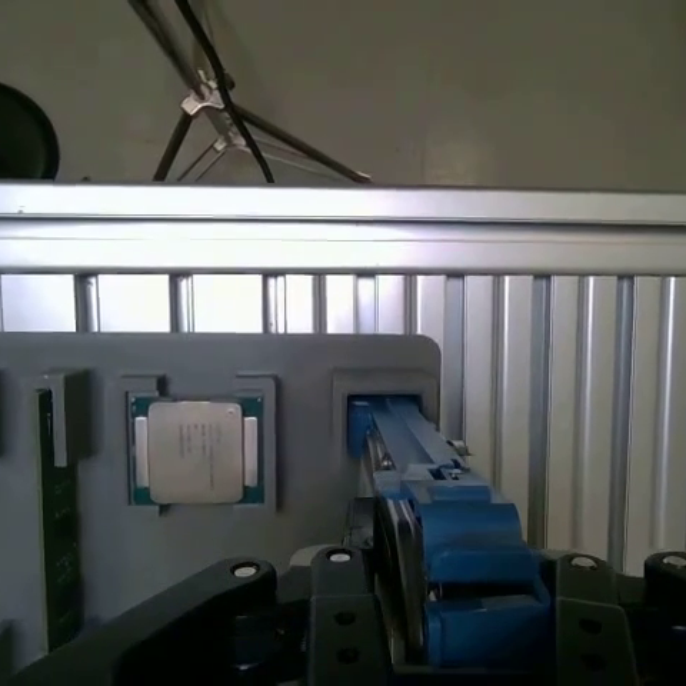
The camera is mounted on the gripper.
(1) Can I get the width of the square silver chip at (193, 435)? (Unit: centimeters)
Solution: 3.8 centimeters.
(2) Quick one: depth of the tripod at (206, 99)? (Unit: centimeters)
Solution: 68.6 centimeters.
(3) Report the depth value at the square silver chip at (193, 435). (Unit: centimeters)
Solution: 22.9 centimeters.
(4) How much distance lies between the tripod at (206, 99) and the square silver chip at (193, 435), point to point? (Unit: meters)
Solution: 0.585 meters.
